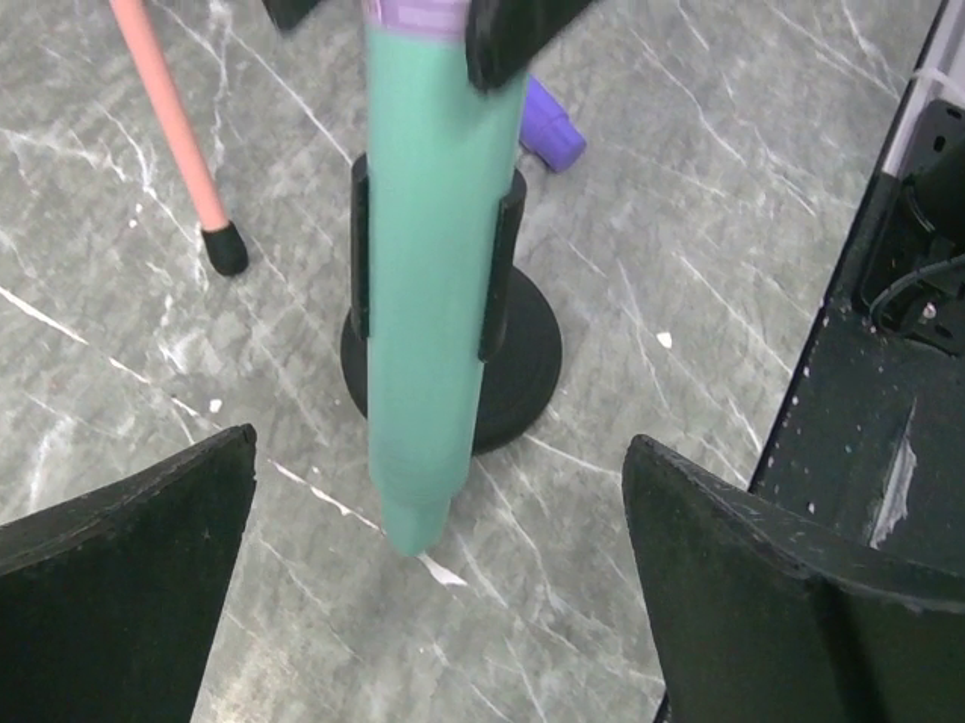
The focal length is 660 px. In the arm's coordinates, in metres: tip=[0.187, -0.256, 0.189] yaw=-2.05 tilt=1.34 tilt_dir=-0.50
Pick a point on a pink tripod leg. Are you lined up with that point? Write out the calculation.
Pink tripod leg: at (227, 253)
Spot straight below the gripper: (414, 568)
Gap right in the image ≈ -0.105 m
Gap up in the image ≈ 0.153 m
Image right, in the arm's axes = (cos(yaw), sin(yaw)) = (cos(-2.05), sin(-2.05)) = (-0.461, -0.887)
Image up, in the arm's axes = (-sin(yaw), cos(yaw)) = (0.887, -0.461)
Move = gap right × image right + gap up × image up = -0.105 × (-0.461, -0.887) + 0.153 × (0.887, -0.461) = (0.184, 0.023) m
Target = tip + move = (0.187, -0.256) + (0.184, 0.023) = (0.371, -0.233) m
Length of the move = √(0.184² + 0.023²) = 0.185 m
Lined up (within 0.02 m)? 0.185 ≥ 0.02, so no
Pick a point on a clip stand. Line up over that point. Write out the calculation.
Clip stand: at (521, 356)
Spot straight below the gripper: (414, 568)
Gap right in the image ≈ 0.051 m
Gap up in the image ≈ 0.106 m
Image right, in the arm's axes = (cos(yaw), sin(yaw)) = (cos(-2.05), sin(-2.05)) = (-0.461, -0.887)
Image up, in the arm's axes = (-sin(yaw), cos(yaw)) = (0.887, -0.461)
Move = gap right × image right + gap up × image up = 0.051 × (-0.461, -0.887) + 0.106 × (0.887, -0.461) = (0.071, -0.094) m
Target = tip + move = (0.187, -0.256) + (0.071, -0.094) = (0.258, -0.350) m
Length of the move = √(0.071² + (-0.094)²) = 0.118 m
Lined up to begin with (within 0.02 m)? 0.118 ≥ 0.02, so no
